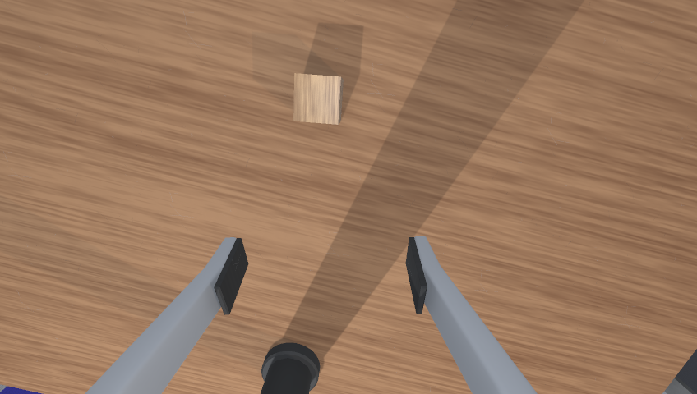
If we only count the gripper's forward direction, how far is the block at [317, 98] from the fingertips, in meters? approximately 0.233 meters
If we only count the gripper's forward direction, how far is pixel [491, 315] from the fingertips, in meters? approximately 0.187 meters
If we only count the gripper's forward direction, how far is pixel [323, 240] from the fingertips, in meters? approximately 0.228 meters
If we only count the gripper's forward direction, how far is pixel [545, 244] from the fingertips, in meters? approximately 0.218 meters
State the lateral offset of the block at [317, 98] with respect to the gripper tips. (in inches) left by 0.9 inches
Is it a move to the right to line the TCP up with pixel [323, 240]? no
